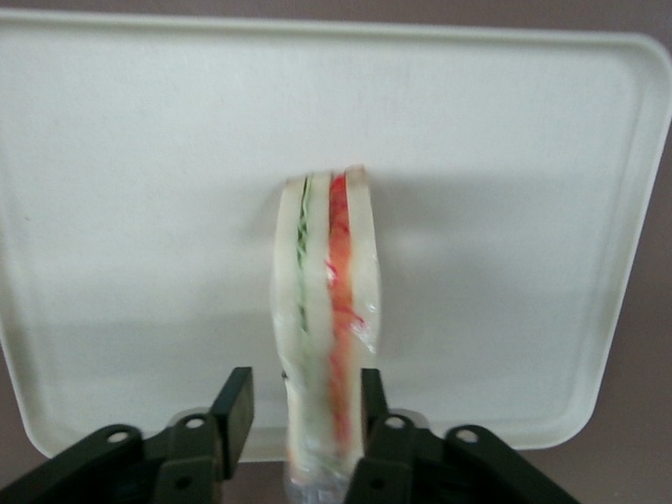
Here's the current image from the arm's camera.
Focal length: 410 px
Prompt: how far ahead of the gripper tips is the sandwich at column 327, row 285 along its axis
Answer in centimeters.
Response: 1.7 centimeters

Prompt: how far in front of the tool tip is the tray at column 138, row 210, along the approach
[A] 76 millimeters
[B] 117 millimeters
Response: [A] 76 millimeters

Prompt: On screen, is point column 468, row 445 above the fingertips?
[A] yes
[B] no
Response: [B] no

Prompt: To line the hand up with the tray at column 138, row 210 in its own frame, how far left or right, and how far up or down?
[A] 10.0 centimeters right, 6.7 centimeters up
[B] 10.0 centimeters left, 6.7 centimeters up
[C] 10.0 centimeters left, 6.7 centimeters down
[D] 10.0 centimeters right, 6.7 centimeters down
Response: [B] 10.0 centimeters left, 6.7 centimeters up

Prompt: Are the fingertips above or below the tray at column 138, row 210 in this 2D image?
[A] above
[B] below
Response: [B] below

